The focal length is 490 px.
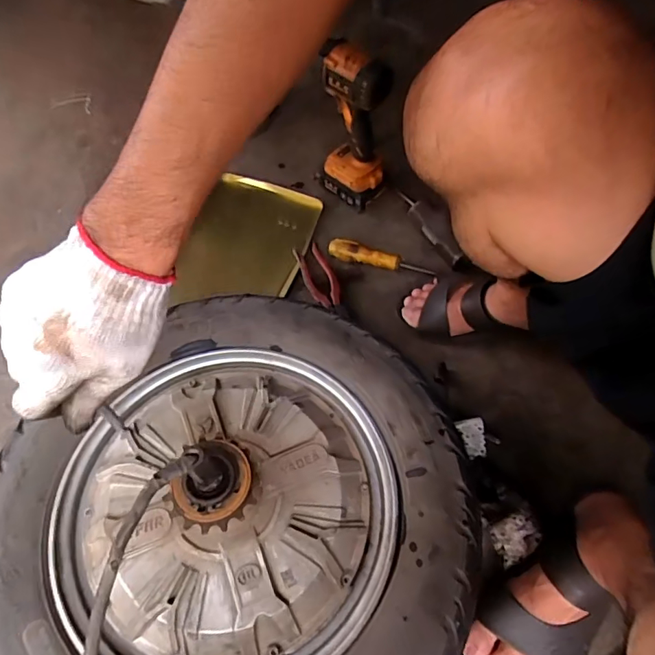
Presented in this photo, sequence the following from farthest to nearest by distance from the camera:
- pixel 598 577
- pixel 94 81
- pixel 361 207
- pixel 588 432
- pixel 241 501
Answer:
pixel 94 81, pixel 361 207, pixel 588 432, pixel 598 577, pixel 241 501

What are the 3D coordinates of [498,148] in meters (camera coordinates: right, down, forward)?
(0.086, -0.090, 0.245)

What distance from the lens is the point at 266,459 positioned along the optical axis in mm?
391

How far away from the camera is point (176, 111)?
0.879 feet

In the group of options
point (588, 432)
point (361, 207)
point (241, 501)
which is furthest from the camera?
point (361, 207)

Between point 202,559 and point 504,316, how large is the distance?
431 millimetres

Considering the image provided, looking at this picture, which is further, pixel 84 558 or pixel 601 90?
pixel 84 558

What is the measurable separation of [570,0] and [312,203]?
0.644m

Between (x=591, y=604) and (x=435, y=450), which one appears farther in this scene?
(x=591, y=604)

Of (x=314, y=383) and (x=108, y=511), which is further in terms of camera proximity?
(x=314, y=383)

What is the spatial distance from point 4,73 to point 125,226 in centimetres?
120.3

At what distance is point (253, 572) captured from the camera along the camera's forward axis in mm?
348

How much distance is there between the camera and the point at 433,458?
393 millimetres

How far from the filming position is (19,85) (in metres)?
1.156

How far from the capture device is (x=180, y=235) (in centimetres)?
28.7

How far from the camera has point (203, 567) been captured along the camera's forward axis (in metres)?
0.353

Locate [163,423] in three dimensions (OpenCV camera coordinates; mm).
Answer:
(-137, 80, 407)

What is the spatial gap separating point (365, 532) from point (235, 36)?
0.345 metres

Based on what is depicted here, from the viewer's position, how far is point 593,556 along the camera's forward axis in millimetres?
463

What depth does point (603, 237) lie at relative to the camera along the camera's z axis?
292 millimetres

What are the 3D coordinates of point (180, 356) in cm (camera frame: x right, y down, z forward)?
(-13.6, 2.7, 45.0)

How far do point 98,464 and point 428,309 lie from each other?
47.1cm

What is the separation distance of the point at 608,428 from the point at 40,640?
65.3 centimetres
